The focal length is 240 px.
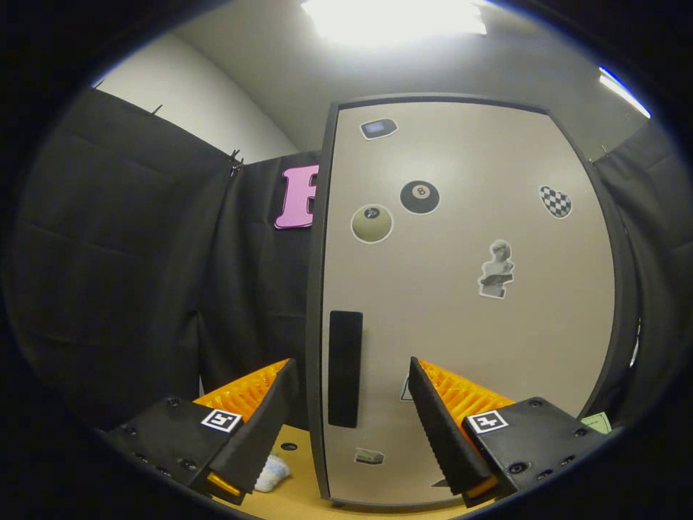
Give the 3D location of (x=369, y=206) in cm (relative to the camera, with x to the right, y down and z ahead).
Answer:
(2.6, -6.9, 25.5)

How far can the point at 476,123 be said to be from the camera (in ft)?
0.753

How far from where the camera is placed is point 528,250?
0.184m

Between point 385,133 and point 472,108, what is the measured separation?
15.0 cm

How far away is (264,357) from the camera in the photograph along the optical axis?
2.479 ft

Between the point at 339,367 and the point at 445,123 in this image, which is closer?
the point at 339,367

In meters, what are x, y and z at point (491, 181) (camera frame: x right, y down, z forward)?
(0.164, -0.103, 0.212)

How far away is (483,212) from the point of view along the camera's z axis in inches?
8.27

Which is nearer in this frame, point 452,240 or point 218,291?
point 452,240

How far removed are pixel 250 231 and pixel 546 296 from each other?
1.002m

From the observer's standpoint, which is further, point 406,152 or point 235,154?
point 235,154

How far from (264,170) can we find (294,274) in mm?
658

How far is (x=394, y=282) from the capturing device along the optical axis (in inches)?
8.97

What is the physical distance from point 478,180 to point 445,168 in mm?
42

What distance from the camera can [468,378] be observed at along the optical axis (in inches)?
7.07

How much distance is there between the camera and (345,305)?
0.783ft

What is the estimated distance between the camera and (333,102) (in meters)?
0.319

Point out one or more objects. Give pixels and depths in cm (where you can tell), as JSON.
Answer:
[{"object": "eight-ball sticker", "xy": [419, 197], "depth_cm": 23.8}, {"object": "cabinet", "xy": [469, 303], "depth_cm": 19.8}, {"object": "checkered sticker", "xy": [555, 201]}, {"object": "dark vertical handle", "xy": [345, 369], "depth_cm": 19.0}, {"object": "pale ball sticker", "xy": [372, 223], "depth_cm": 24.9}, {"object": "bust sticker", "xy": [497, 269], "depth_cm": 19.4}]
